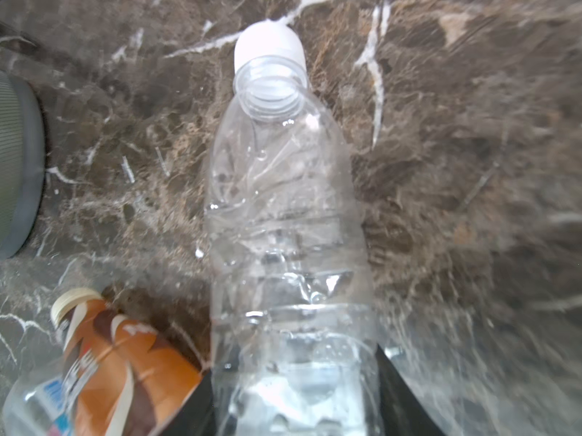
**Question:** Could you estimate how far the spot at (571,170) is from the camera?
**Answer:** 0.095 metres

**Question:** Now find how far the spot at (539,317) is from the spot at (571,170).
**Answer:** 0.059 metres

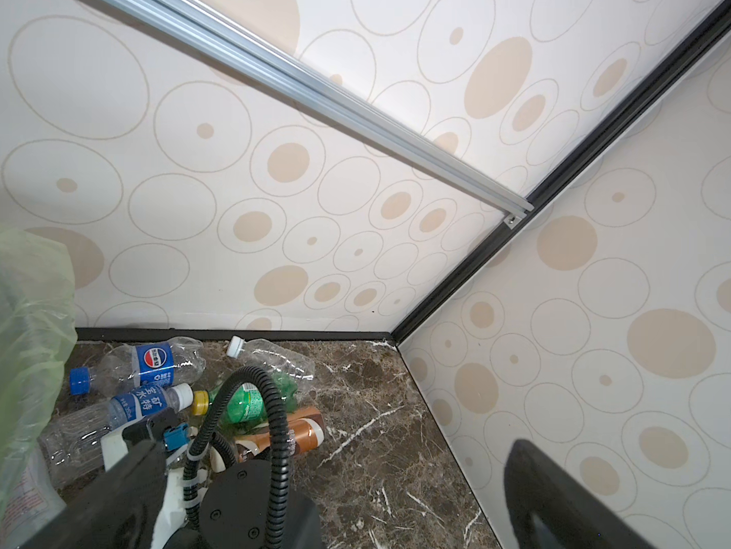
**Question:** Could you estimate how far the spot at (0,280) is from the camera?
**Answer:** 0.176 metres

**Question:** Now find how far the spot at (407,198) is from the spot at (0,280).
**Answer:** 0.526 metres

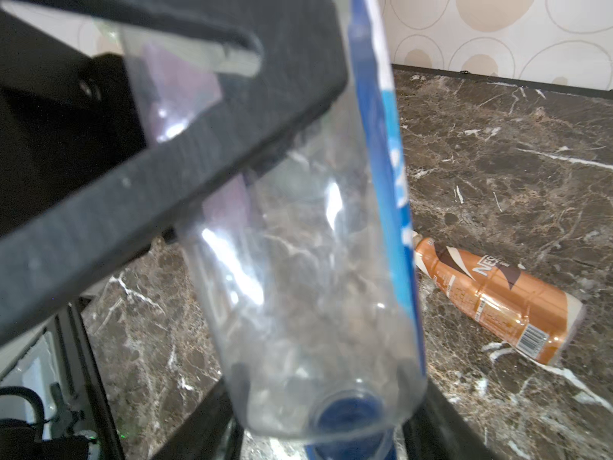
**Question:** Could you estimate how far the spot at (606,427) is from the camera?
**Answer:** 0.189 metres

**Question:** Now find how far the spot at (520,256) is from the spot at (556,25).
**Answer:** 0.296 metres

